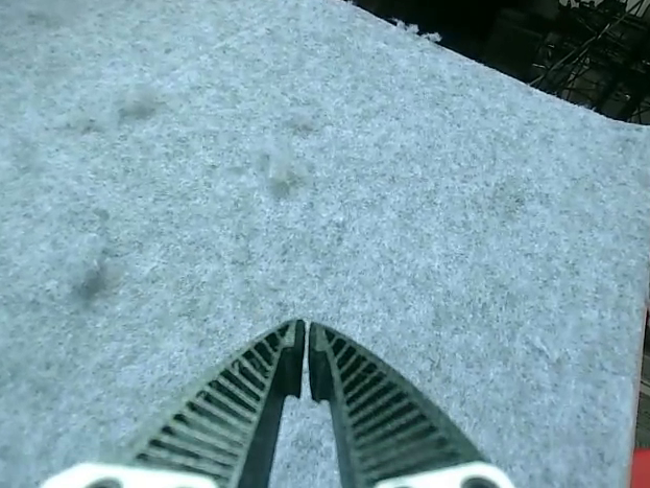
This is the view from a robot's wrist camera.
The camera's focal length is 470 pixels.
Which of these two is further from the camera: the spot at pixel <447, 99>, the grey carpet at <308, 147>?
Options: the grey carpet at <308, 147> | the spot at pixel <447, 99>
Answer:
the spot at pixel <447, 99>
the spot at pixel <301, 91> vs the spot at pixel <93, 241>, which is further away
Options: the spot at pixel <93, 241> | the spot at pixel <301, 91>
Answer:
the spot at pixel <301, 91>
Please tell me whether the spot at pixel <50, 61> or the spot at pixel <603, 372> is farther from the camera.
Options: the spot at pixel <603, 372> | the spot at pixel <50, 61>
Answer:
the spot at pixel <50, 61>
What's the camera's distance to the spot at pixel <440, 296>?
Options: 0.384 m | 0.218 m
Answer:
0.218 m
Say the depth of the spot at pixel <103, 45>.
Options: 0.151 m | 0.546 m | 0.287 m | 1.039 m
Answer:
0.287 m
